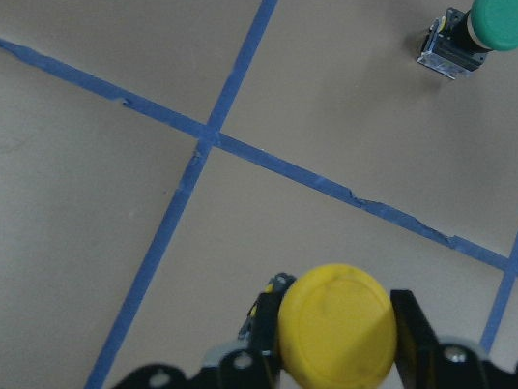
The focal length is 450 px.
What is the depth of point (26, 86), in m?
0.28
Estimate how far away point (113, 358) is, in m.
0.28
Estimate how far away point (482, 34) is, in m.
0.26
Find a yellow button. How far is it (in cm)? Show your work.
Position in the image: (336, 325)
Edge pixels: (278, 326), (395, 326)
Size in pixels = 395 - 278 = 117 px
Physical size ≈ 3.7 cm
Distance from the camera = focal length * physical size / size in pixels = 450 * 3.7 / 117 = 14.2 cm
